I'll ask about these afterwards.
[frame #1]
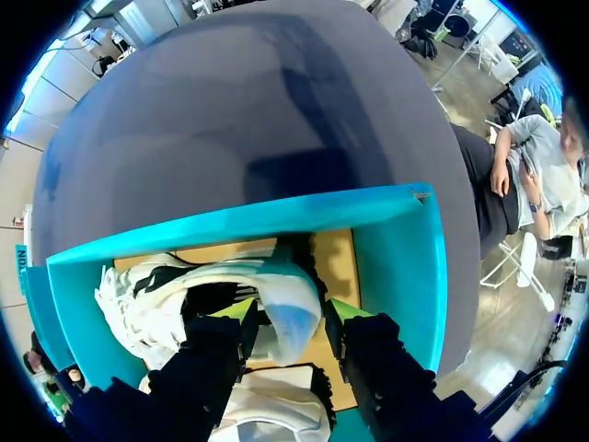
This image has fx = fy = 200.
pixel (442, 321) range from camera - 7.0 cm
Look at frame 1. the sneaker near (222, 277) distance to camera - 12.1 cm
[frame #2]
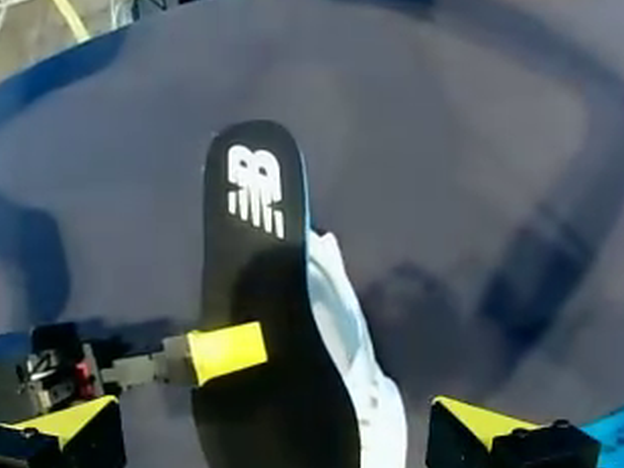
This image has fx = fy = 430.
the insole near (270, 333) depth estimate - 22.1 cm
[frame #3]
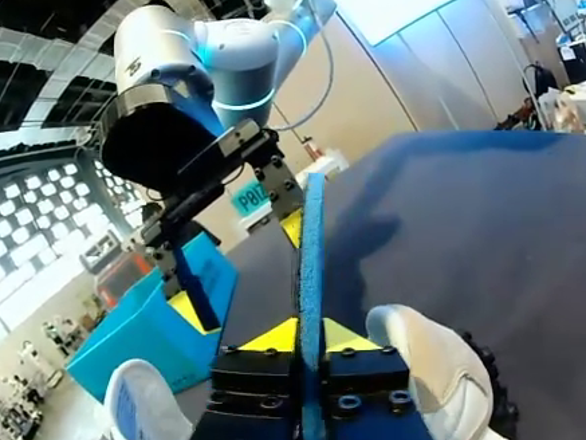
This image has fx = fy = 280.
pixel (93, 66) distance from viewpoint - 349.6 cm
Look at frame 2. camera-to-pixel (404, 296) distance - 44.3 cm
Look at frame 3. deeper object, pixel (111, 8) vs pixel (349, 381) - Pixel (111, 8)
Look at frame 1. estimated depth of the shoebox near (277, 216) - 7.6 cm
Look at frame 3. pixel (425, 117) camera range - 196.8 cm
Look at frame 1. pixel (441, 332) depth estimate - 6.9 cm
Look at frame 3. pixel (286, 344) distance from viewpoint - 9.0 cm
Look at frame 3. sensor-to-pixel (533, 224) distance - 21.2 cm
